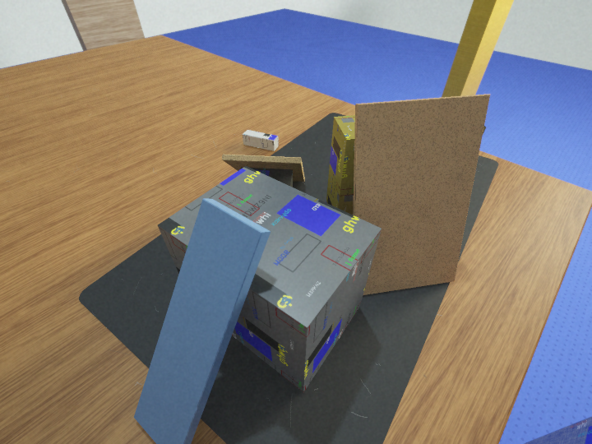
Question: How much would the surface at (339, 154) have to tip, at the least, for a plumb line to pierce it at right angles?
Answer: Roughly 90 degrees

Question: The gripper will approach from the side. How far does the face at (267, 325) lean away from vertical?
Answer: Roughly 0 degrees

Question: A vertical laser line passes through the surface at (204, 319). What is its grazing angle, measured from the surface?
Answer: Roughly 37 degrees

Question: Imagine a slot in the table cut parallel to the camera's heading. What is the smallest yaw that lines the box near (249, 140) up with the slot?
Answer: Roughly 69 degrees

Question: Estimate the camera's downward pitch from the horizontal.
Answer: Roughly 45 degrees

